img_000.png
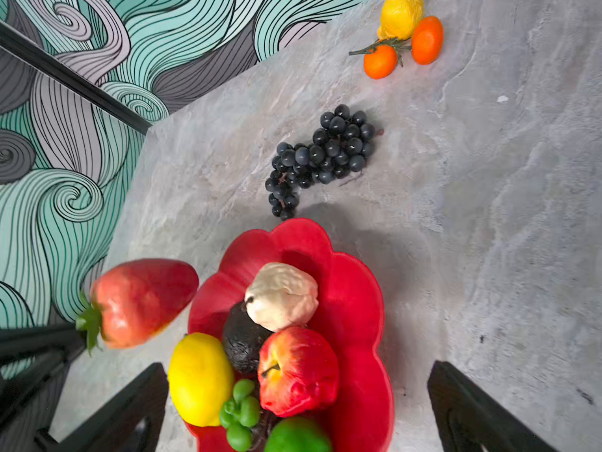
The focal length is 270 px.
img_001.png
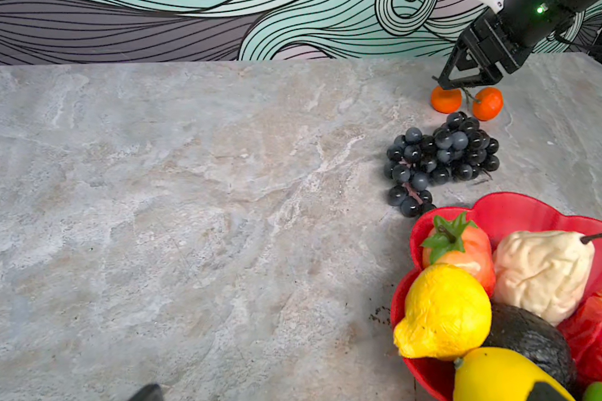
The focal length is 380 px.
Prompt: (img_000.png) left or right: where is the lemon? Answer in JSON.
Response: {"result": "left"}

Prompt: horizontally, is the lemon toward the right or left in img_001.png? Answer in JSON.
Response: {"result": "right"}

